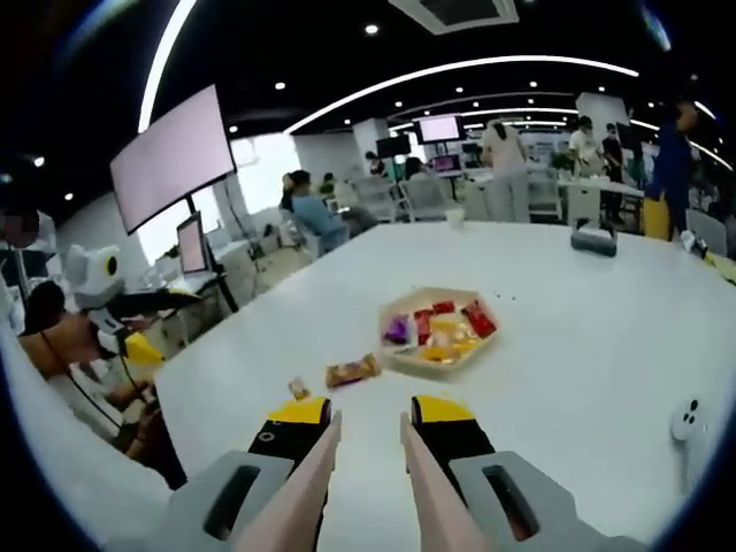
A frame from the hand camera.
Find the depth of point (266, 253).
451.5cm
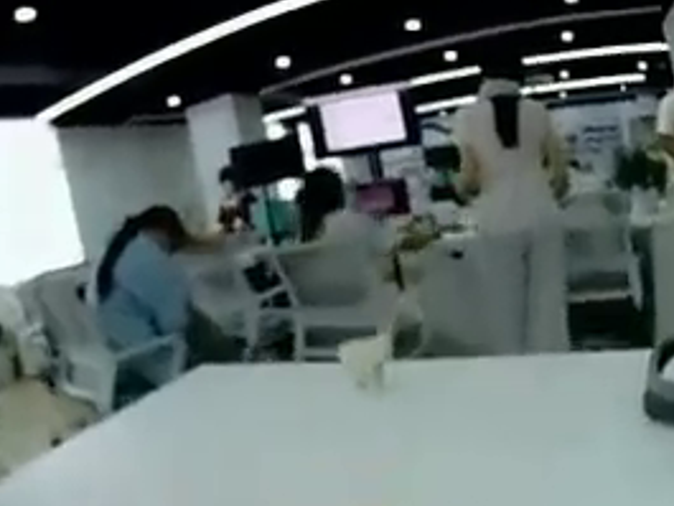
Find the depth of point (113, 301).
191.2cm
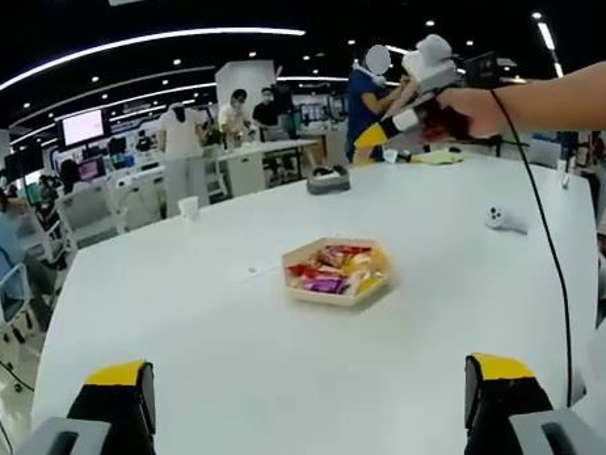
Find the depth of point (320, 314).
41.0cm
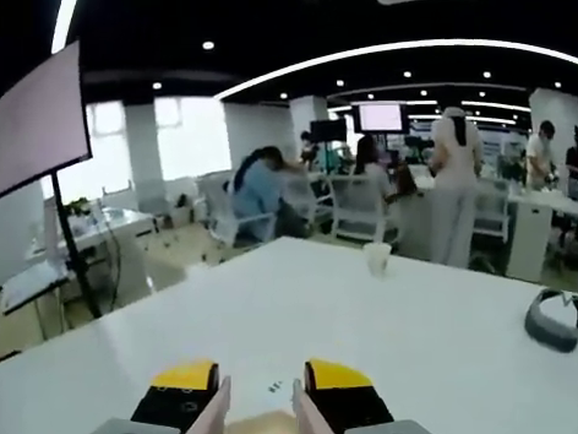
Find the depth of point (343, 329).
46.8cm
